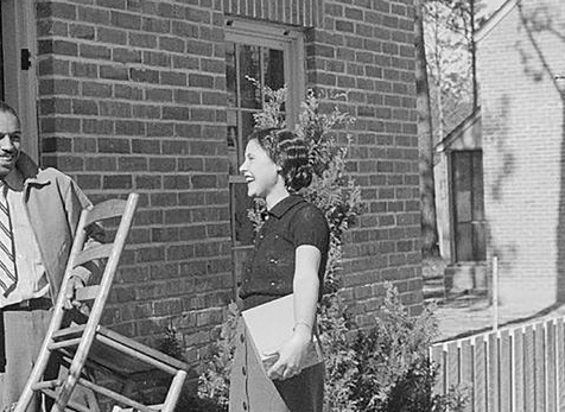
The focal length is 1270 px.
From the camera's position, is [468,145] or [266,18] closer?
[266,18]

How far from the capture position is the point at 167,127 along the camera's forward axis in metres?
6.75

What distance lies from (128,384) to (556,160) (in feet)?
70.0

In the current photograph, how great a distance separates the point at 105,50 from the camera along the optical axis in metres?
6.25

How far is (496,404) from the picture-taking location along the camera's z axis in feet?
30.4

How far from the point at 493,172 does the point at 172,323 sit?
20645mm

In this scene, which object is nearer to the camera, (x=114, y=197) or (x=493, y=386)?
(x=114, y=197)

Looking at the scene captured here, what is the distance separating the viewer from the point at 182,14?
686cm

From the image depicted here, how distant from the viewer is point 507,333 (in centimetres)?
939

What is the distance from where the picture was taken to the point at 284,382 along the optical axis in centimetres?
510

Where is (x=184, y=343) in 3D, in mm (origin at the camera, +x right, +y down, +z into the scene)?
(-529, 744, 6865)

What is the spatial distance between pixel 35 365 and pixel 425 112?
2682cm

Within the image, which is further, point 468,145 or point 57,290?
point 468,145

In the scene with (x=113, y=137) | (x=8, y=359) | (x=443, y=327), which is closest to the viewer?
(x=8, y=359)

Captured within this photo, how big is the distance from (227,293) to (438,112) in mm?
61223

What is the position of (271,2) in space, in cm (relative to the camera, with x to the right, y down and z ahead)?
(-7, -123, 767)

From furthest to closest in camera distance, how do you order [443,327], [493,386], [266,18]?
1. [443,327]
2. [493,386]
3. [266,18]

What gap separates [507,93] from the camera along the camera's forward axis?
86.9 feet

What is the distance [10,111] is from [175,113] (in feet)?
5.74

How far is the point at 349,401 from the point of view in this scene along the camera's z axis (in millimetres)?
6955

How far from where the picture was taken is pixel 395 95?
9219 millimetres

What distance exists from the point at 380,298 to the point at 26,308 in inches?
156

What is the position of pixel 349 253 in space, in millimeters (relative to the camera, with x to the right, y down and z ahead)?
(439, 311, 8389)
